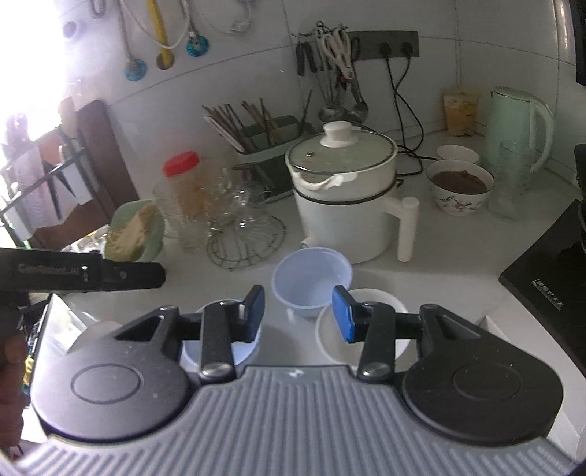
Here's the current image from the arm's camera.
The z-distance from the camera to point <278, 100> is 63.3 cm.
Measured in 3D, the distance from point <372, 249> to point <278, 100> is 43.9 cm.
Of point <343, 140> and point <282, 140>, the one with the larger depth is point <282, 140>.
